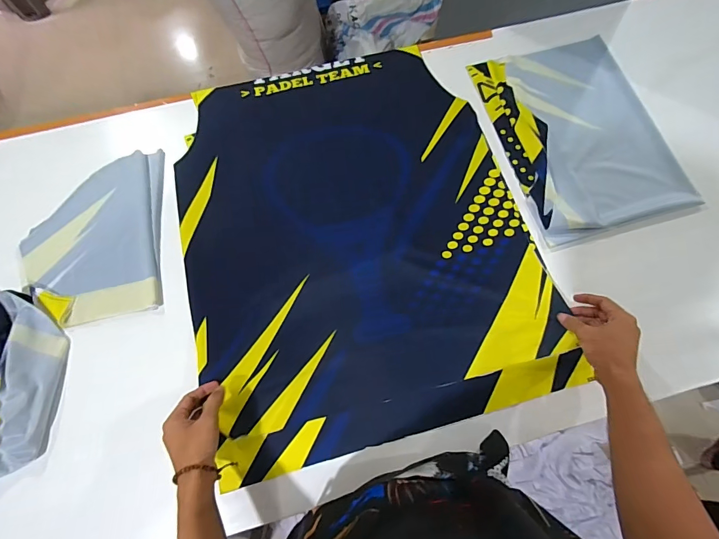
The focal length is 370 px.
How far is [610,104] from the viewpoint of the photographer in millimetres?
745

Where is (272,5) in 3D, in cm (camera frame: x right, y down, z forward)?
(-26.0, -79.3, 111.6)

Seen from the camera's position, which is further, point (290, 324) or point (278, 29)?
point (278, 29)

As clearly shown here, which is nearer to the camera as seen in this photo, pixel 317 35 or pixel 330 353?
pixel 330 353

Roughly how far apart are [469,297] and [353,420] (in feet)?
0.90

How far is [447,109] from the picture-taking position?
28.82 inches

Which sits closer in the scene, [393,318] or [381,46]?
[393,318]

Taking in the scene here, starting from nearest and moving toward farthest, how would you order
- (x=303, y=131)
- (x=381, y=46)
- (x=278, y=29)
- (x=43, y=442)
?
(x=43, y=442) < (x=303, y=131) < (x=278, y=29) < (x=381, y=46)

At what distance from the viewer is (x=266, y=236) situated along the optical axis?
0.65 meters

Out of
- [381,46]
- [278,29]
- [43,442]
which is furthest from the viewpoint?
[381,46]

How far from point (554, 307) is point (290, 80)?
25.79 inches

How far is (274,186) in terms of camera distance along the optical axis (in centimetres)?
67.0

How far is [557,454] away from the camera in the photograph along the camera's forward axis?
123.4cm

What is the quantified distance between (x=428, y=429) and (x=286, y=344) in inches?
10.12

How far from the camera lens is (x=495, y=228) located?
2.206ft

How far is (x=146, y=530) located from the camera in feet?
1.91

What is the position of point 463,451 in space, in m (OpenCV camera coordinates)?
(0.153, 0.269, 0.550)

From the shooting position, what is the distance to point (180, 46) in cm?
208.5

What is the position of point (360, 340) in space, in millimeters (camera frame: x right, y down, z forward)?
(1, 116, 608)

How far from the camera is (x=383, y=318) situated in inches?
24.24

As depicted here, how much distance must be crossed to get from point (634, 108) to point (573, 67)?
0.15 m

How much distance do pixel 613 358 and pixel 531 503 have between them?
0.21 meters

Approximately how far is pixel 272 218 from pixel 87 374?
0.38 meters
